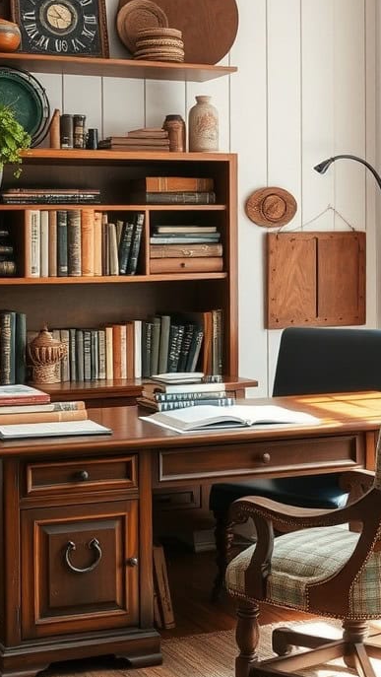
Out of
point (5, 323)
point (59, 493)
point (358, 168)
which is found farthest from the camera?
point (358, 168)

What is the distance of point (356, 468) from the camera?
147 inches

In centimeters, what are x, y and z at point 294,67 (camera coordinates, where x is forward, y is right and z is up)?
(521, 48, 123)

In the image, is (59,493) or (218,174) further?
(218,174)

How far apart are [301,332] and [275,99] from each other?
1.24 metres

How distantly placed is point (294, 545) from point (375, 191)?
2561mm

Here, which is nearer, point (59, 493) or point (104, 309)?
point (59, 493)

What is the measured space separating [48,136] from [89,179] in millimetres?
283

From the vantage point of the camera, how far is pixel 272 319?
5.22m

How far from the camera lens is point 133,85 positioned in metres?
4.92

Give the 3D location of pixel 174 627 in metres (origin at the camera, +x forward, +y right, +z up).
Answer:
(3.92, -0.05, -0.97)

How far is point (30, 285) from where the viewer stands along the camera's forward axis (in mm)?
4806

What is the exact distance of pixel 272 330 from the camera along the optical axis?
5.24m

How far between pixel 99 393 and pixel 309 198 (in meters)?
1.44

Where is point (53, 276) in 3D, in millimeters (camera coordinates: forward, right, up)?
(4574, -541, 246)

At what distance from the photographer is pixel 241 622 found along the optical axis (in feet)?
10.6

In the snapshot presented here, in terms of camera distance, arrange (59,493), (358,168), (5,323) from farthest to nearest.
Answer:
(358,168) > (5,323) > (59,493)

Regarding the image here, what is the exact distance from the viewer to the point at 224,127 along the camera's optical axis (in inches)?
201

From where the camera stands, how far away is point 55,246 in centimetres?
456

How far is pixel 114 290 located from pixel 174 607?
1.44 meters

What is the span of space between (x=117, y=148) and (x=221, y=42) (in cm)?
78

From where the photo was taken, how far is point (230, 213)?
191 inches

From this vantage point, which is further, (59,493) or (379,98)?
(379,98)
